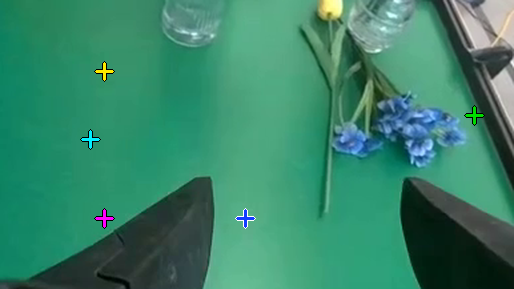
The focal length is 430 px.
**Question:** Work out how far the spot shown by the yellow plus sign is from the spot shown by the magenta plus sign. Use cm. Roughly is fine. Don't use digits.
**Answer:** Sixteen centimetres.

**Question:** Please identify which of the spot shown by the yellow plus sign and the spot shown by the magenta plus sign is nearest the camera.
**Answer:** The spot shown by the magenta plus sign.

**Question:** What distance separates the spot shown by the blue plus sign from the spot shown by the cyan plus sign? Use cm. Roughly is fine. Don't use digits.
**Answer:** Sixteen centimetres.

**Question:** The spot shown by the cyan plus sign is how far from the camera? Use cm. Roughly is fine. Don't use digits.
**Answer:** Forty centimetres.

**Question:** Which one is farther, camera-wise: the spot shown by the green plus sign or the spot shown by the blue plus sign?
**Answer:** The spot shown by the green plus sign.

